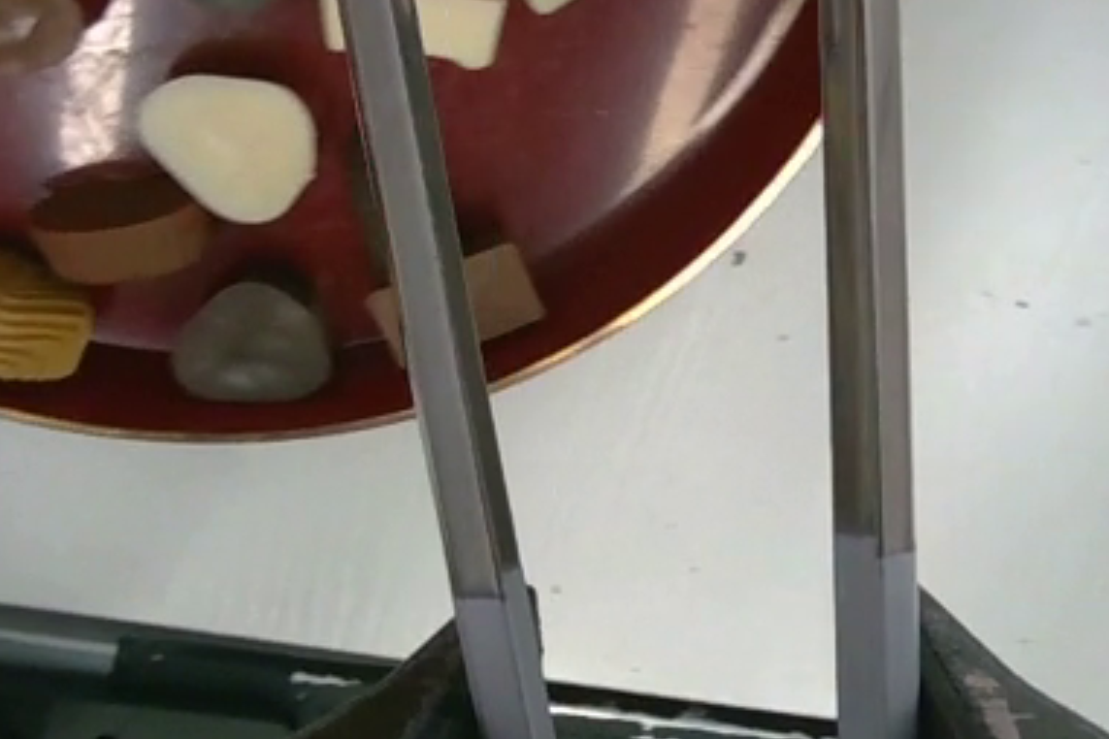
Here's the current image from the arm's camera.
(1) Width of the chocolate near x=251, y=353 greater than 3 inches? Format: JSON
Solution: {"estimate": false}
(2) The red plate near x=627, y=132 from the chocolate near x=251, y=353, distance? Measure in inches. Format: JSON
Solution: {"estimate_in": 3.9}
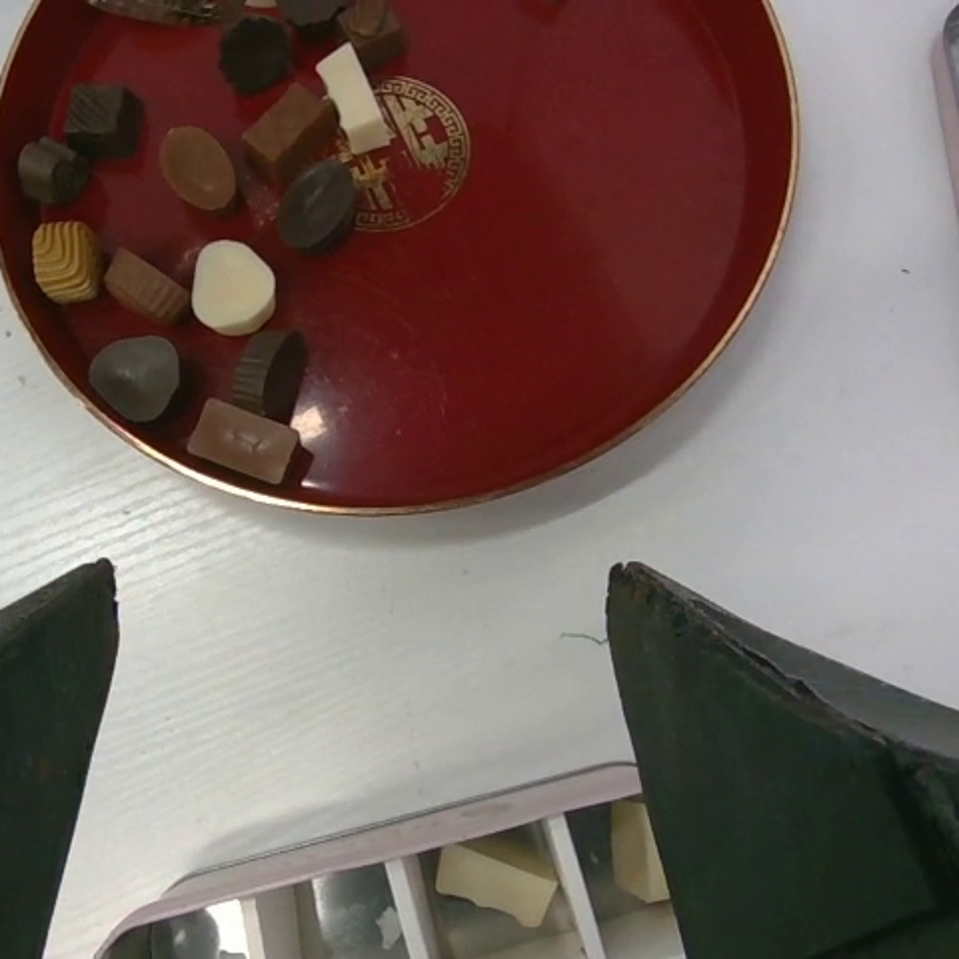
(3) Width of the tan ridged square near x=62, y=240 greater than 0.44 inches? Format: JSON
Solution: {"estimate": true}
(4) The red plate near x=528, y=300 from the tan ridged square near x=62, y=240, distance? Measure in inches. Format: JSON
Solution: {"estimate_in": 6.8}
